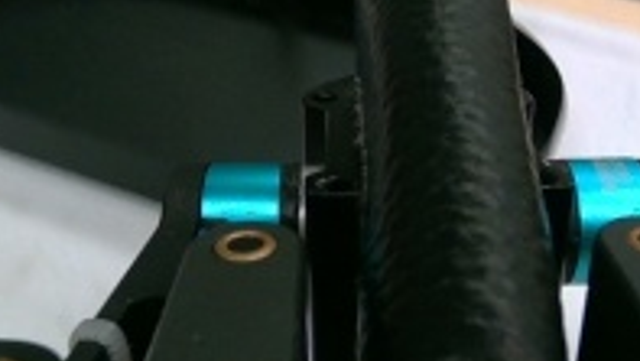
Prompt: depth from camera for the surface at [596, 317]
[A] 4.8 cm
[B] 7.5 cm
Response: B

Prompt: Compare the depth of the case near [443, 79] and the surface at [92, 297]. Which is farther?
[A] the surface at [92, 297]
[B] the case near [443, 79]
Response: A

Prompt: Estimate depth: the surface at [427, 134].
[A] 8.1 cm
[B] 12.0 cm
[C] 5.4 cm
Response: A

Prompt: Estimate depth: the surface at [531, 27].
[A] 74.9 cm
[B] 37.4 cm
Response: B

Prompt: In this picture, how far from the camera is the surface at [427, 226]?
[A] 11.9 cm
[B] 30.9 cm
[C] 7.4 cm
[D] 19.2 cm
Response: C

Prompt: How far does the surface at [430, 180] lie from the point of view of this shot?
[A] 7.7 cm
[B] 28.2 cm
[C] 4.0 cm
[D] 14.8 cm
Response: A

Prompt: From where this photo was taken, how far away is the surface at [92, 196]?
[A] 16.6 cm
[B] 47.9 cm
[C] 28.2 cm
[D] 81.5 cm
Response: C

